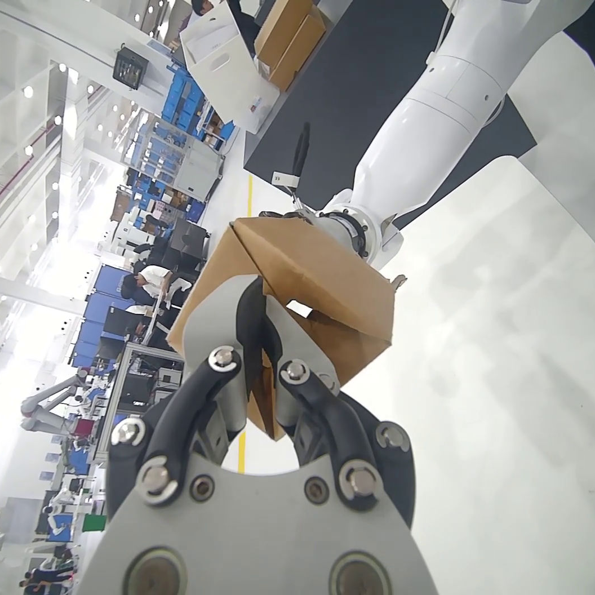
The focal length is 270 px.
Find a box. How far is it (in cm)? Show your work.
Location: (219, 61)
Endpoints: (197, 19), (260, 125)
Apparent span = √((260 − 197)² + (125 − 19)²) = 123 px
Real span ≈ 42.4 cm
Distance = focal length × real span ÷ apparent span = 270 × 42.4 ÷ 123 = 93.1 cm
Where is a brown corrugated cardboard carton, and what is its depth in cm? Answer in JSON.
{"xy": [287, 15], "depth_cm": 73.4}
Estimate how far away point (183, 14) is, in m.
5.401
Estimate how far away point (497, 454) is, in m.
0.344
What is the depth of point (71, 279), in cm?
703.5
